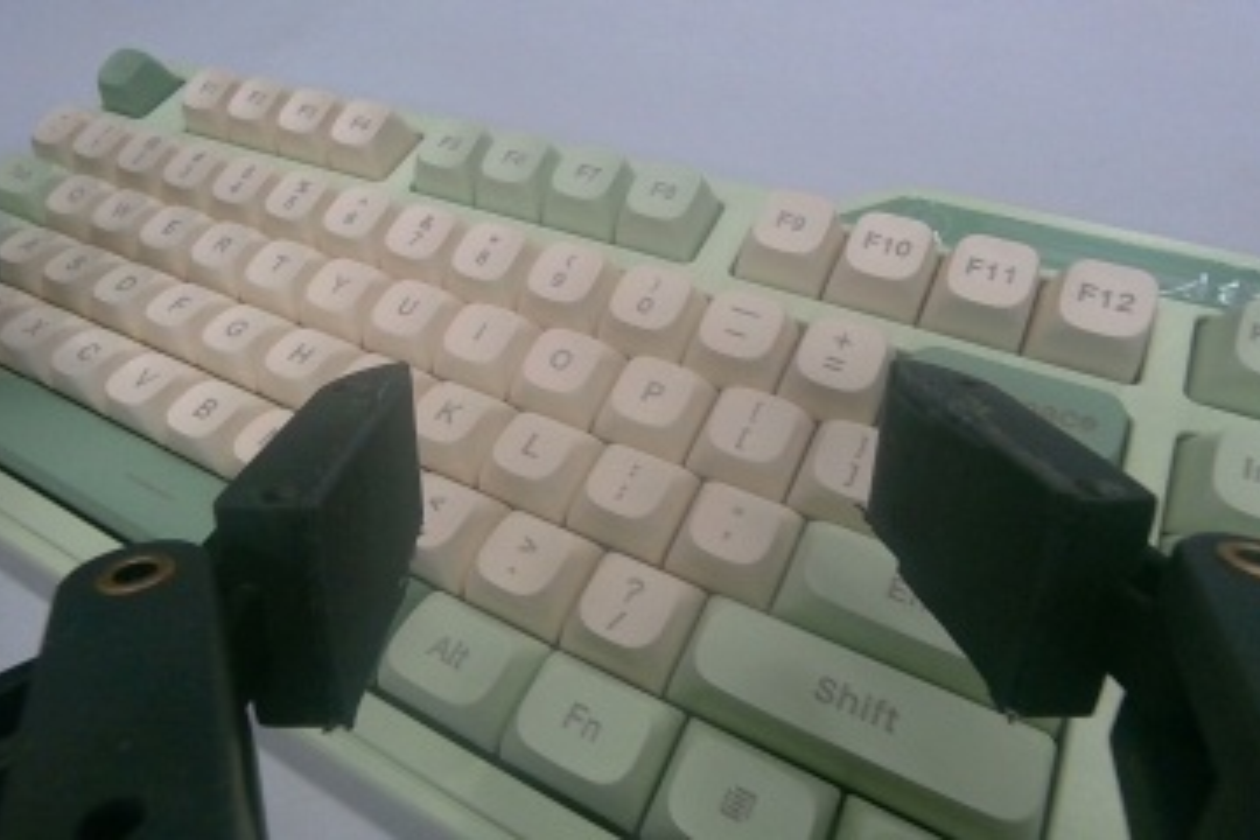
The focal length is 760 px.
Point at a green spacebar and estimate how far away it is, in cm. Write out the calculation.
Position in the image: (106, 474)
Endpoints: (67, 504), (109, 420)
Apparent size = sqrt((109 - 67)^2 + (504 - 420)^2) = 94 px
Real size: about 1.8 cm
Depth = focal length * real size / apparent size = 760 * 1.8 / 94 = 14.6 cm
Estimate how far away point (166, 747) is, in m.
0.049
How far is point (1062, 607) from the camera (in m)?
0.069
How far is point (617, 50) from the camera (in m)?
0.278
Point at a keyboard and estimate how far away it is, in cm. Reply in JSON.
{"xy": [673, 670], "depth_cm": 11.3}
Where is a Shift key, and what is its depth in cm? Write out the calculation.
Position in the image: (866, 726)
Endpoints: (844, 780), (891, 671)
Apparent size = sqrt((891 - 844)^2 + (780 - 671)^2) = 119 px
Real size: about 1.6 cm
Depth = focal length * real size / apparent size = 760 * 1.6 / 119 = 10.2 cm
